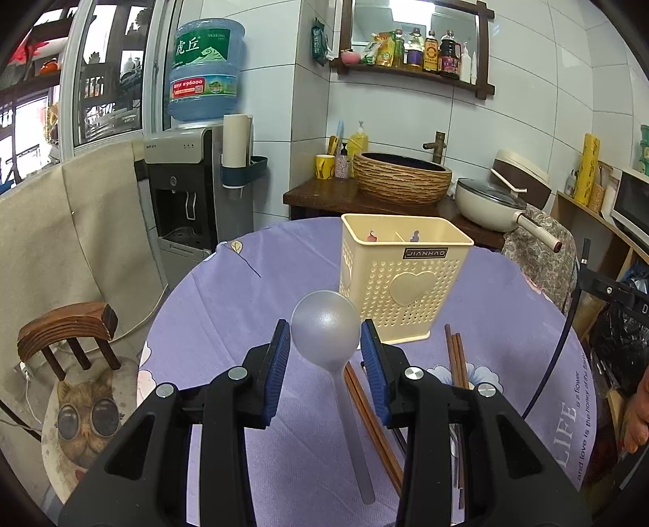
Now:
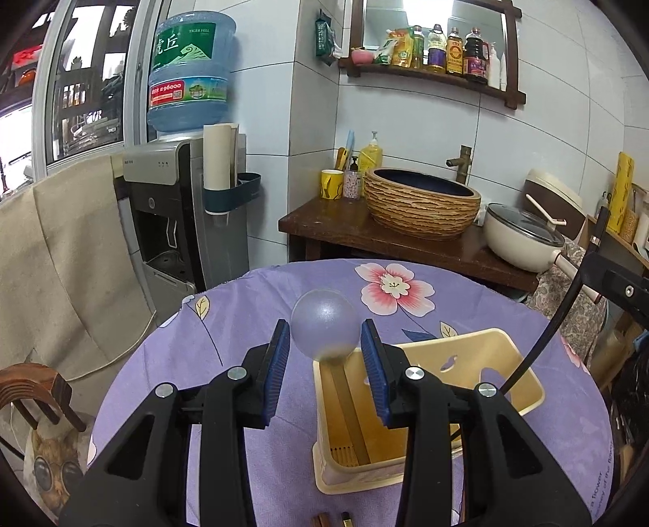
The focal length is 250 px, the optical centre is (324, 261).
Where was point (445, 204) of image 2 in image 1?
[419, 176]
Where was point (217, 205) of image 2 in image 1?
[233, 180]
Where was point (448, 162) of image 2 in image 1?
[425, 146]
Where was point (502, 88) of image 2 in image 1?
[472, 82]
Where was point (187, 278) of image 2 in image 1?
[204, 246]
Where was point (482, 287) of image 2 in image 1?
hidden
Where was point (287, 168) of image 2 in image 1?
[289, 152]
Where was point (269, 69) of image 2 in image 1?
[273, 70]
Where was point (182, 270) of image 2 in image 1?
[197, 241]
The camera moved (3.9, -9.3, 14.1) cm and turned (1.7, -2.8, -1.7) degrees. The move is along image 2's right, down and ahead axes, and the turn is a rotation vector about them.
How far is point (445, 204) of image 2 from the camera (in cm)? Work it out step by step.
In image 1: (419, 176)
Lens distortion: too large to triangulate
Depth ≈ 57.0 cm
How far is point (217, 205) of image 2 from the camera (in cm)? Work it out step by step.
In image 1: (233, 180)
Lens distortion: too large to triangulate
Depth ≈ 58.4 cm
